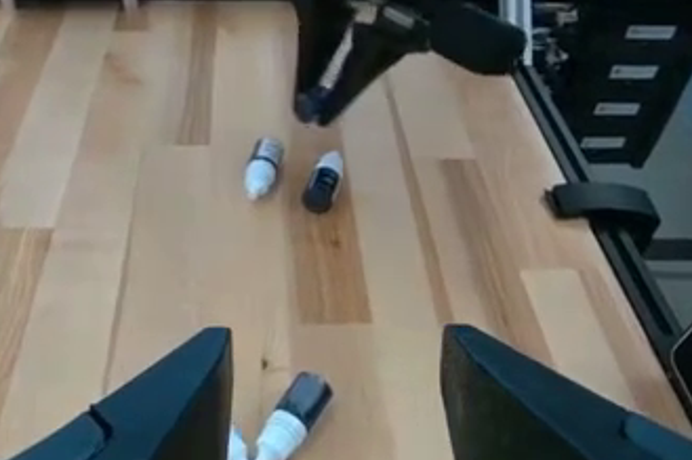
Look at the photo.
**Question:** If the gripper were moved 7 in forward, would its fingertips pass beyond the small dark bottle at (324, 181)? (Y/N)
**Answer:** N

**Question:** As pictured, are the gripper fingers to the left or the right of the white-capped bottle at (268, 152)?
**Answer:** Right

**Question:** how far and which way, in camera directions (left/right, up/down, forward/back), is the white-capped bottle at (268, 152) from the small dark bottle at (324, 181)?
**Answer:** Left: 1.4 in, up: 0.8 in, forward: 0.6 in

